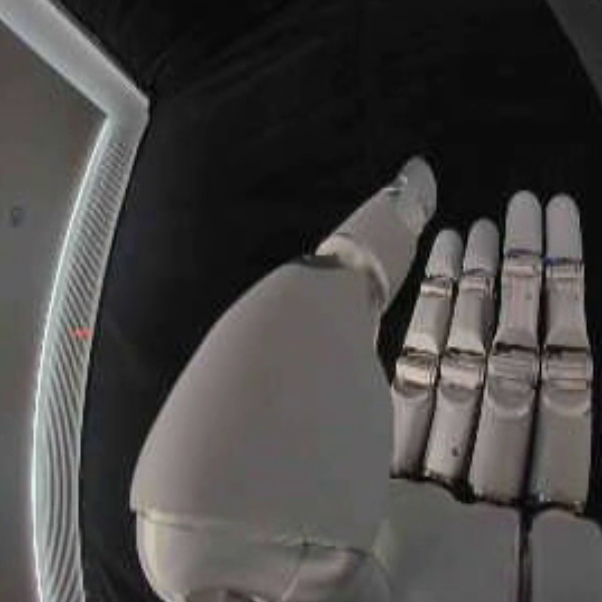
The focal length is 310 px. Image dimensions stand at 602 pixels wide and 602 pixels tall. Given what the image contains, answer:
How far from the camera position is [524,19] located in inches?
22.09

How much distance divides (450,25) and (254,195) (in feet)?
2.423

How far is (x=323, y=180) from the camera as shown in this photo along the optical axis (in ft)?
2.569

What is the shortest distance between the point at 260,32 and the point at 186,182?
2.074 ft

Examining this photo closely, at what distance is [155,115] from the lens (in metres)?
1.517

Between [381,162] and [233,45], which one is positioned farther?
[233,45]

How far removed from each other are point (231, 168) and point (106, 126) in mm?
1024

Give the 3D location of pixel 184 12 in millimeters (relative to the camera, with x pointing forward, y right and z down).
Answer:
(1189, -617, -1108)

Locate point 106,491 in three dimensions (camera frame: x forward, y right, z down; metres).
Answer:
(1.045, -0.829, 0.614)

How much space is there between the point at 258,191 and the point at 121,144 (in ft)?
3.731

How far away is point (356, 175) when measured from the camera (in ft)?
2.405

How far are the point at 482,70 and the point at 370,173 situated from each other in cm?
39.0

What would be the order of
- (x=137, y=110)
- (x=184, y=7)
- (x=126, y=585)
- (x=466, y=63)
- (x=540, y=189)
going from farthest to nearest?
(x=137, y=110) > (x=184, y=7) > (x=126, y=585) > (x=466, y=63) > (x=540, y=189)

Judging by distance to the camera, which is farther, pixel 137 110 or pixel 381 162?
pixel 137 110

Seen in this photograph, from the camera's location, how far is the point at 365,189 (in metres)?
0.707

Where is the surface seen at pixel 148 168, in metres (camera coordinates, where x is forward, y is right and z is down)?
(1.371, -0.768, -0.512)

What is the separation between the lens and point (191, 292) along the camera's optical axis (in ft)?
3.154

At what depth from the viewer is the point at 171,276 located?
1.045 meters

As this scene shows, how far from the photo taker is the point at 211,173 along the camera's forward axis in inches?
41.63

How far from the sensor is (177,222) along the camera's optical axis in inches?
43.26

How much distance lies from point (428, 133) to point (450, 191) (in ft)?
0.496

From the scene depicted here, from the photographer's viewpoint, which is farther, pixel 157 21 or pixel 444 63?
pixel 157 21

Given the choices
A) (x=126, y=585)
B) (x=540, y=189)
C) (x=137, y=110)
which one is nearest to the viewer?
(x=540, y=189)
